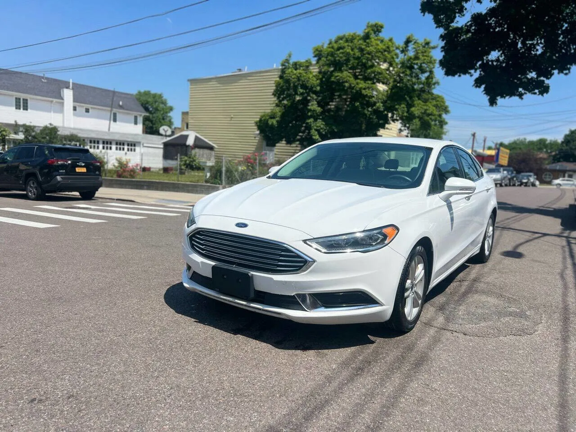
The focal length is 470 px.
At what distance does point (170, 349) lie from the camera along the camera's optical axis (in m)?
3.56

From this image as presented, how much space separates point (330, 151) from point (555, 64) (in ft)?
55.5

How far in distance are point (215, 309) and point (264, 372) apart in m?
1.31

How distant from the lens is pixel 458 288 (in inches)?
223

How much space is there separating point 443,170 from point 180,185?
51.1 feet

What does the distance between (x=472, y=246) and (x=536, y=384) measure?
289 cm

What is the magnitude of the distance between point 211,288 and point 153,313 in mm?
771

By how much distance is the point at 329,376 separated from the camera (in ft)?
10.7

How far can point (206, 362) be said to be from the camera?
3.36 m

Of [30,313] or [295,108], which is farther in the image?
[295,108]

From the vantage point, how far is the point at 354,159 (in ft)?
16.9

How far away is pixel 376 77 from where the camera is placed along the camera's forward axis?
22312mm

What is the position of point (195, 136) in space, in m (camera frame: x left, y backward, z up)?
(6.71, -34.25, 5.83)

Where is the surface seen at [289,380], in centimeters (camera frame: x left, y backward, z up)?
(-1, -319, -111)

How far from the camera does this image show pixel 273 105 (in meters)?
29.6

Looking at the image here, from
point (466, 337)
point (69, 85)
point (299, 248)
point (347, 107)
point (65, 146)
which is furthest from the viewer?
point (69, 85)

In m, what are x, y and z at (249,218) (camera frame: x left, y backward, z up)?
(0.31, -3.76, -0.02)

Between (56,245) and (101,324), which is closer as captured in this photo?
(101,324)

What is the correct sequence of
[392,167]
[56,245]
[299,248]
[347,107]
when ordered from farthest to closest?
[347,107] > [56,245] > [392,167] > [299,248]

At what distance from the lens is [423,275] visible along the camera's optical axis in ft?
13.9

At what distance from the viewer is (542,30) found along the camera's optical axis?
707 inches

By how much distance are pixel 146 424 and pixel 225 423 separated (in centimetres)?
43

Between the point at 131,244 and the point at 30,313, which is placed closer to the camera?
the point at 30,313
